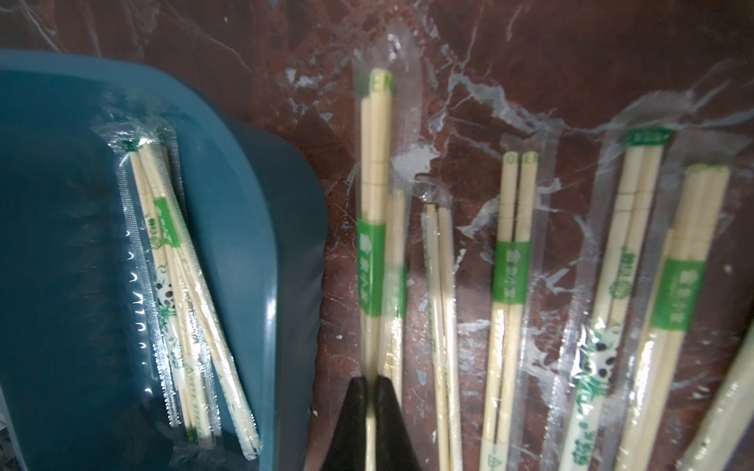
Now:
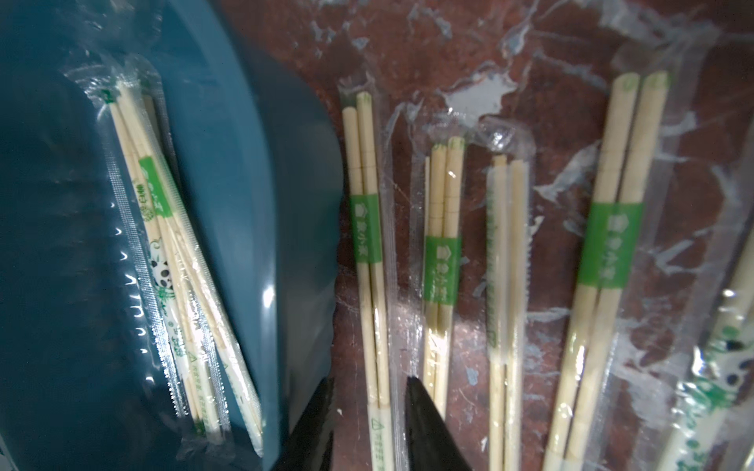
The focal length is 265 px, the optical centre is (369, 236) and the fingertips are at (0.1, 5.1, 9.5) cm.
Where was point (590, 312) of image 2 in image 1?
[503, 323]
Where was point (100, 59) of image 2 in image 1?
[124, 119]
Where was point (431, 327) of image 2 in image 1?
[387, 337]
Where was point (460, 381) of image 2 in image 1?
[412, 382]
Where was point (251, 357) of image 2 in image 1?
[243, 368]
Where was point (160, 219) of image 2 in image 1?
[168, 248]
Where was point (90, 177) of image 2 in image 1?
[106, 211]
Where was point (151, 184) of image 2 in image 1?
[163, 220]
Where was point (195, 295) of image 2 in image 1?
[195, 314]
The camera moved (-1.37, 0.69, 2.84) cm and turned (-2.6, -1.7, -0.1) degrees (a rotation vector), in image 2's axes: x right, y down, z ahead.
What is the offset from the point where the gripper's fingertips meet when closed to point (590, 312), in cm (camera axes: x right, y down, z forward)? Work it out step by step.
Same point in image 1: (503, 323)
Lens distortion: small
Corrected for the turn = (503, 323) rotated by (2.6, 1.7, 0.1) degrees = (511, 311)
Parallax in x = 511 - 590 = -79 px
Pixels from centre = 511 - 369 = 142 px
Depth = (focal length * move right - pixels from centre * move ahead) / parallax = (265 * (-1.37) - 142 * 2.84) / (-79) = (-363.05 - 403.28) / (-79) = -766.33 / (-79) = 9.7 cm
Right of the camera ≈ 8.1 cm
Down from the camera ≈ 2.6 cm
From the fingertips = (right, down, depth) - fingertips = (8.1, 2.6, 9.7) - (0.1, 5.1, 9.5) = (8.0, -2.5, 0.2) cm
Between the fingers? no
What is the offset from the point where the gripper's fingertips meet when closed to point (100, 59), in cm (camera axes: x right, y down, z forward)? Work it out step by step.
Same point in image 1: (124, 119)
Lens distortion: small
Corrected for the turn = (124, 119) rotated by (2.6, 1.7, 0.1) degrees = (133, 107)
Parallax in y = 107 - 59 = 48 px
Pixels from centre = 107 - 236 = -129 px
Depth = (focal length * move down - pixels from centre * move ahead) / parallax = (265 * 0.69 - (-129) * 2.84) / 48 = (182.85 - (-366.36)) / 48 = 549.21 / 48 = 11.4 cm
Right of the camera ≈ -11.6 cm
Down from the camera ≈ -7.1 cm
From the fingertips = (right, down, depth) - fingertips = (-11.6, -7.1, 11.4) - (0.1, 5.1, 9.5) = (-11.7, -12.2, 1.9) cm
Between the fingers? no
